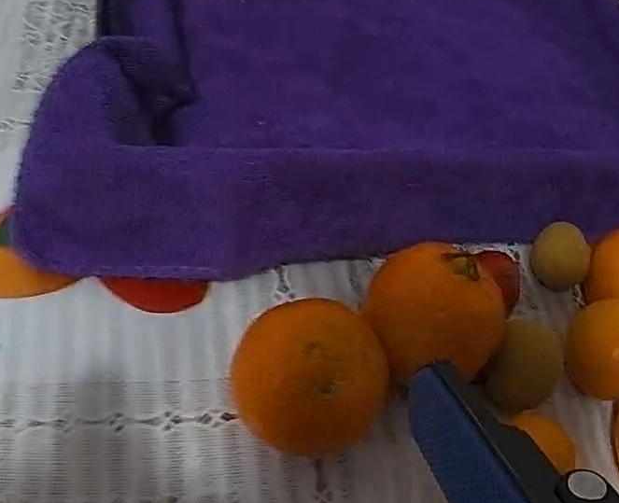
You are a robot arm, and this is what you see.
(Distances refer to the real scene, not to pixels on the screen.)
If I drew a straight line from point (592, 193) to point (473, 358), how long would it be?
Answer: Roughly 10.5 cm in a straight line.
In the actual world, point (376, 205) is how far from point (159, 312)?
Answer: About 7.7 cm apart.
Nearer to camera: point (592, 193), or point (473, 358)?
Answer: point (473, 358)
what is distance of point (525, 493) to the camera
Answer: Maybe 7.7 cm.
For the log: distance between point (525, 493) and point (472, 174)?
Answer: My estimate is 13.0 cm.
Is point (159, 312) more remote from the camera than point (486, 127)? Yes or no?
Answer: No.
What's the depth of point (376, 205) in this frame?
Answer: The camera is 18.6 cm from point (376, 205).
Report the depth value at point (472, 174).
Answer: It's 19.0 cm away.
